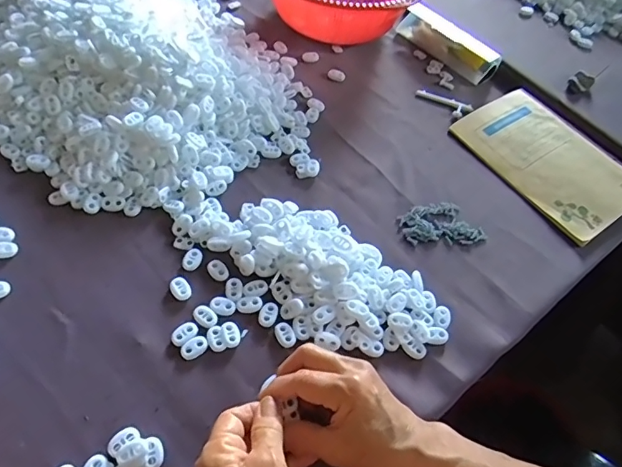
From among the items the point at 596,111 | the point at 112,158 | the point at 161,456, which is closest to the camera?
the point at 161,456

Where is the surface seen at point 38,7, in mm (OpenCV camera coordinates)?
(-326, -271, 586)

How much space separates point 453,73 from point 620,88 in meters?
0.241

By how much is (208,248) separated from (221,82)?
0.204m

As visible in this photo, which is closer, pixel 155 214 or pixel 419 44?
pixel 155 214

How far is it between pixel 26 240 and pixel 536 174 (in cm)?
54.3

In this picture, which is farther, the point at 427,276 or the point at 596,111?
the point at 596,111

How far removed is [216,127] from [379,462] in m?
0.377

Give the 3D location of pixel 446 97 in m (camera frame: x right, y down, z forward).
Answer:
(0.183, -0.184, 0.640)

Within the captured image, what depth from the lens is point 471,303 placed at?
45.9 centimetres

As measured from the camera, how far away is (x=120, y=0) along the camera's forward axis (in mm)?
582

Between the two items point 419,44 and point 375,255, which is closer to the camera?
point 375,255

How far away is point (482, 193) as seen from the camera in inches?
21.40

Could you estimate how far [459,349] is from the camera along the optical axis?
0.425 metres

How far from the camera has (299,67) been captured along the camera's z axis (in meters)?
0.648

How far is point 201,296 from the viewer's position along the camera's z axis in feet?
1.407

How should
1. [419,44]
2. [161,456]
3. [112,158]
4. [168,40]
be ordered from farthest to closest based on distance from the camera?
[419,44]
[168,40]
[112,158]
[161,456]

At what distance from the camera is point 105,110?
51.4 cm

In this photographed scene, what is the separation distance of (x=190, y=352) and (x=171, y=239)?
119 mm

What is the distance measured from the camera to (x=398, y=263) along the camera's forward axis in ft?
1.543

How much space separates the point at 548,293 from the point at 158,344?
0.374 meters

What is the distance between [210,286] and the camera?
436mm

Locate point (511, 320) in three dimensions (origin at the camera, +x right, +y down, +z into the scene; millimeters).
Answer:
(192, 83, 451)
